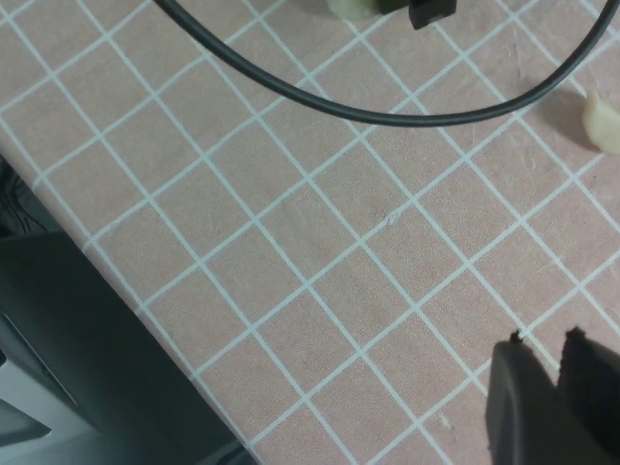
The range from the camera to pixel column 206, row 99 is 35.5cm.
The range from the camera to pixel column 568, row 421 is 8.5cm.
The range from the camera to pixel column 82, row 296 is 69.3cm.
The range from the camera to pixel column 405, row 388 is 32.3cm.
The range from the camera to pixel column 441, row 227 is 33.9cm.
The range from the camera to pixel column 484, row 440 is 31.8cm.
